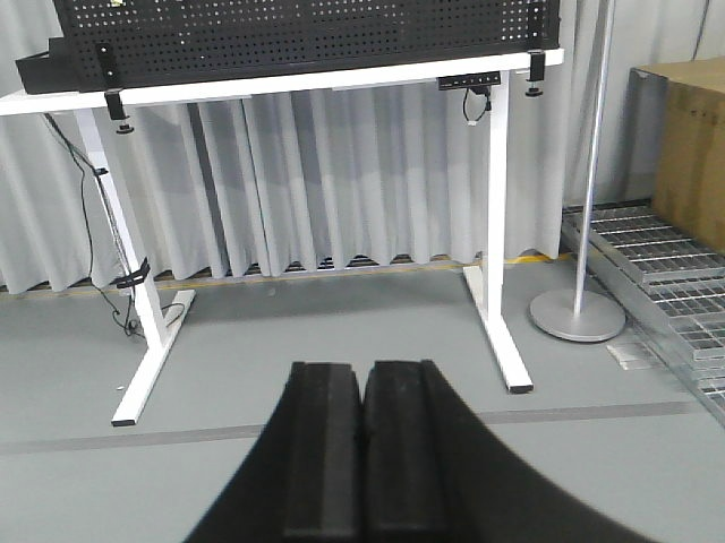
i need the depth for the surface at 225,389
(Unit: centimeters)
160.0 cm

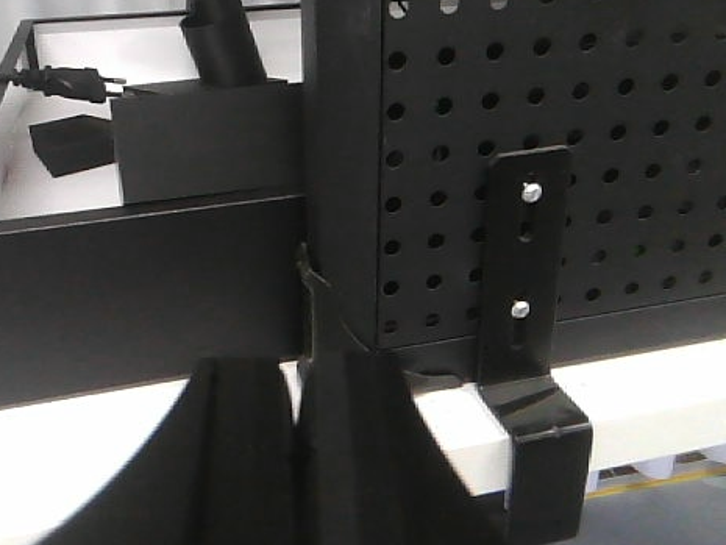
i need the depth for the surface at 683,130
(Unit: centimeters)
27.4 cm

